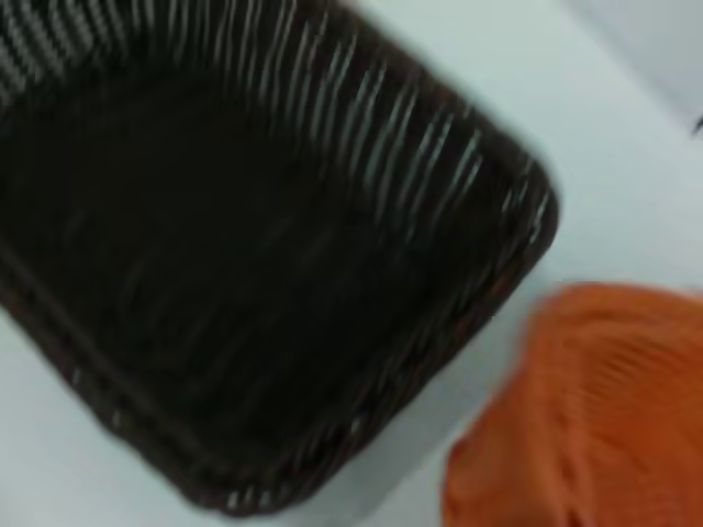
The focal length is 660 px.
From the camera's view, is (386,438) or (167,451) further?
(386,438)

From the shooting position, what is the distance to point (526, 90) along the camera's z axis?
0.46 metres

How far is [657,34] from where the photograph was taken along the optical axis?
0.48m

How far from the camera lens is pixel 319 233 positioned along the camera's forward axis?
0.37 meters

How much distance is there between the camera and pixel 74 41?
0.38 metres

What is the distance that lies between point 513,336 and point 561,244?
2.90 inches

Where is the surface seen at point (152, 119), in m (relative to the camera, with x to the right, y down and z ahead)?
(-0.121, -0.086, 0.393)

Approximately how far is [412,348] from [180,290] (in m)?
0.15

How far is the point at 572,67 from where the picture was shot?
0.47m

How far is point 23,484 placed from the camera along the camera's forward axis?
11.48 inches

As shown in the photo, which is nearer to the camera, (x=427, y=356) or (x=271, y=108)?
(x=427, y=356)

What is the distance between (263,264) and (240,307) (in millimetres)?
28

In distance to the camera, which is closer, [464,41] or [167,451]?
[167,451]

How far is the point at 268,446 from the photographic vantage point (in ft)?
1.01

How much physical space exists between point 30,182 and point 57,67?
0.07 meters

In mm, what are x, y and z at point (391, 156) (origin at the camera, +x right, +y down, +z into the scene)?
(17, -58, 355)

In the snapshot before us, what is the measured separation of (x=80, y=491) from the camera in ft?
0.96

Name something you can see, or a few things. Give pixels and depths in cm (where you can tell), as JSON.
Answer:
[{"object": "orange basket", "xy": [593, 417]}, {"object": "brown basket", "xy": [220, 275], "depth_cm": 34.8}]
